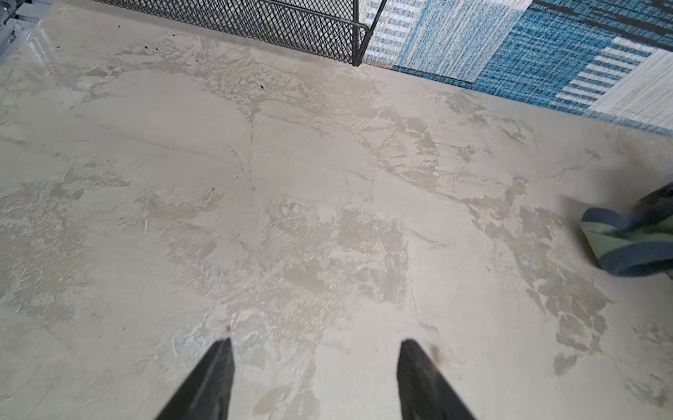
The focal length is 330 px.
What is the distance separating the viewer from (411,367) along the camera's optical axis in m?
0.087

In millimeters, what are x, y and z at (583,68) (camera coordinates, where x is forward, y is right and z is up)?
(488, 362, 197)

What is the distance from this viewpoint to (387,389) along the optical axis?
277 mm

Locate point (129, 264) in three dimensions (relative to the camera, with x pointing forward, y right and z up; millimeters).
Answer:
(257, -167, -40)

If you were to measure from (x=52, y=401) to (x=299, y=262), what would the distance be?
187mm

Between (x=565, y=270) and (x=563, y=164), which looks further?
(x=563, y=164)

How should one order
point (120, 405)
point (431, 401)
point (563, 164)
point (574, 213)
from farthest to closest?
point (563, 164), point (574, 213), point (120, 405), point (431, 401)

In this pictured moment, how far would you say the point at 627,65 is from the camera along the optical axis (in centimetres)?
48.5

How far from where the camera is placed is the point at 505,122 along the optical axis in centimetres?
46.7

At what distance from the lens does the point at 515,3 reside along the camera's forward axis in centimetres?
40.3

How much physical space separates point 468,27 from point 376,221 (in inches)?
11.43

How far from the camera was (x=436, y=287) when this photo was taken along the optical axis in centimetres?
32.6

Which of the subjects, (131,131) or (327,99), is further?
(327,99)

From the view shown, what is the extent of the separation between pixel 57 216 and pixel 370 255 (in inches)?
10.66

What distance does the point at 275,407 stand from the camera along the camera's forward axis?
0.817ft

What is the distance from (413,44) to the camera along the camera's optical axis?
0.447m

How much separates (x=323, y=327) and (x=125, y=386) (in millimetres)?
145

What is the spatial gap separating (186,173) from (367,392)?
0.776 ft

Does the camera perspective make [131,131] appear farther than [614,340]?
No

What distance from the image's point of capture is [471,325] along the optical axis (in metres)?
0.320

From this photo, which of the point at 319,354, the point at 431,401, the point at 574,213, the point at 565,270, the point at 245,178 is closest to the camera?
the point at 431,401

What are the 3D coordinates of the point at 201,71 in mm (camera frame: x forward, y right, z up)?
(358, -160, 153)

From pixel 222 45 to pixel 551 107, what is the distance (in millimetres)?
524
